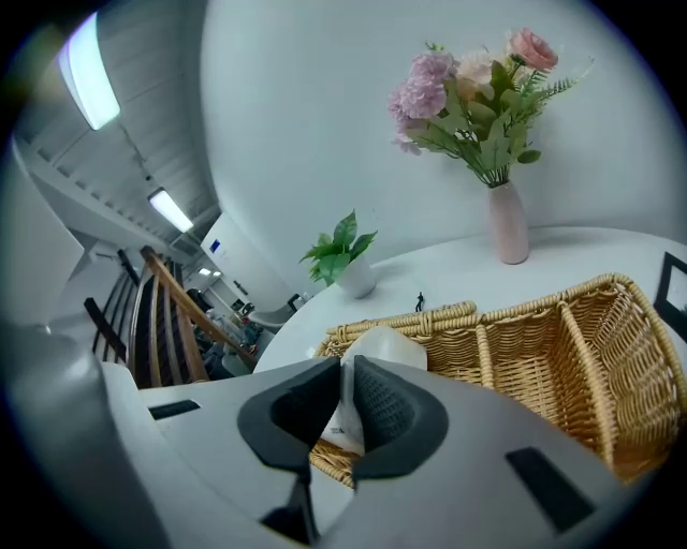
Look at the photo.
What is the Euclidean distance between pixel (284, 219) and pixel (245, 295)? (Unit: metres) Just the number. 2.622
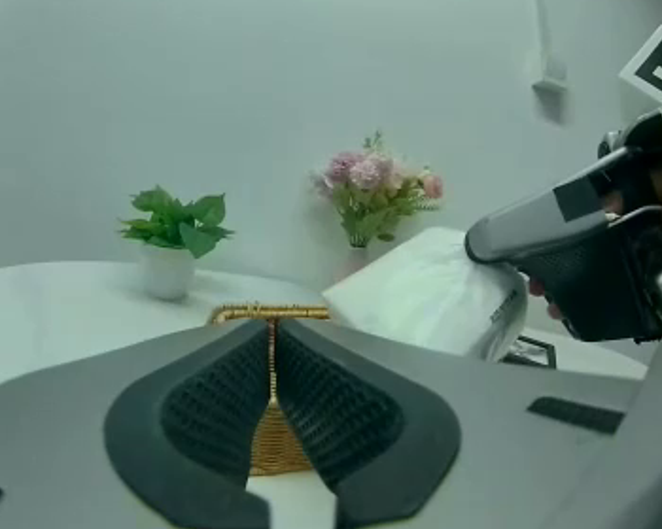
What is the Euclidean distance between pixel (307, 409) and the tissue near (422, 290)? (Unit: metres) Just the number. 0.103
